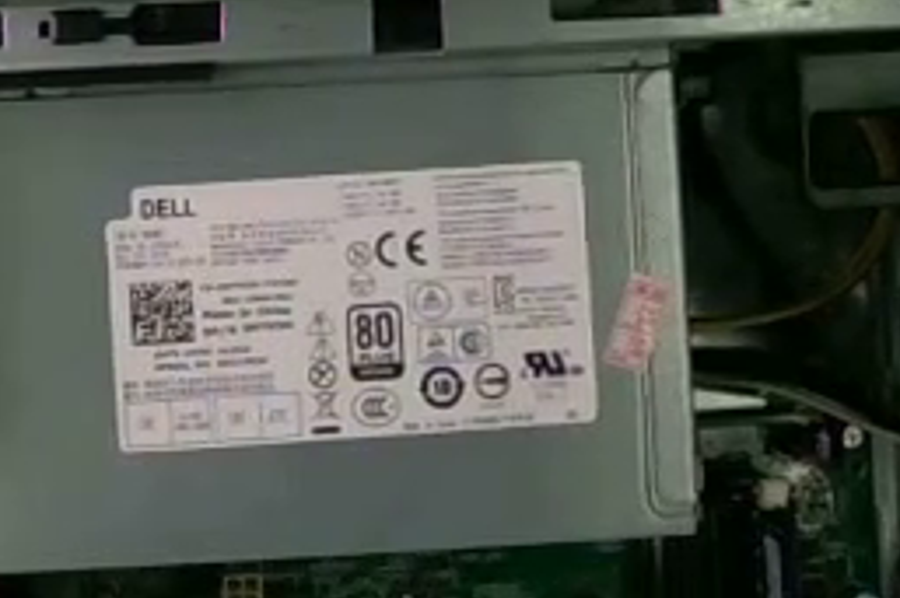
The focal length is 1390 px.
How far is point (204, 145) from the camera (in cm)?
22.3
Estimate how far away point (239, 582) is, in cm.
35.4
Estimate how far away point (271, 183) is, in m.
0.223
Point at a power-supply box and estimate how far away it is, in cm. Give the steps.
Location: (278, 323)
Edge pixels: (263, 85), (286, 553)
Apparent size = √((286 - 263)² + (553 - 85)²) = 469 px
Actual size ≈ 7.5 cm
Depth = focal length · actual size / apparent size = 1390 · 7.5 / 469 = 22.2 cm
